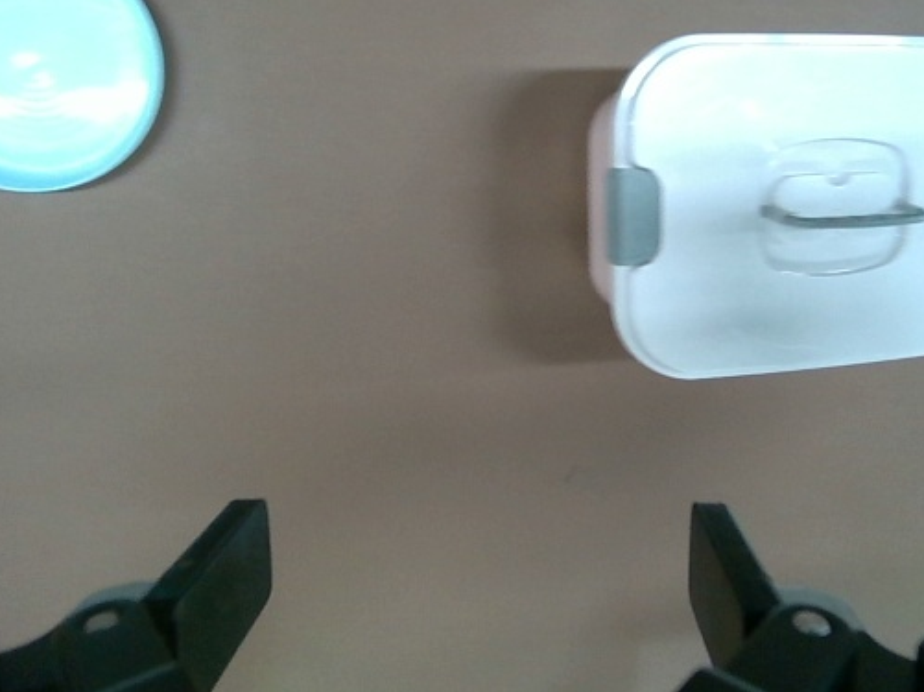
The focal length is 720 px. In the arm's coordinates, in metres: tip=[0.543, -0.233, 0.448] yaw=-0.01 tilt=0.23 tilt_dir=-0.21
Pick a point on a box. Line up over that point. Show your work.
Box: pixel (723, 285)
Spot straight below the gripper: (393, 277)
Offset right in the image ~ 0.222 m
Offset up in the image ~ 0.005 m
Image right, in the arm's axes = (cos(yaw), sin(yaw)) = (cos(-0.01), sin(-0.01)) = (1.000, -0.010)
Image up, in the arm's axes = (-sin(yaw), cos(yaw)) = (0.010, 1.000)
Move = offset right * image right + offset up * image up = 0.222 * (1.000, -0.010) + 0.005 * (0.010, 1.000) = (0.222, 0.003) m
Target = tip + move = (0.543, -0.233) + (0.222, 0.003) = (0.765, -0.230) m
Distance to move = sqrt(0.222**2 + 0.003**2) = 0.222 m
Lined up to begin with (within 0.02 m)? 0.222 >= 0.02, so no
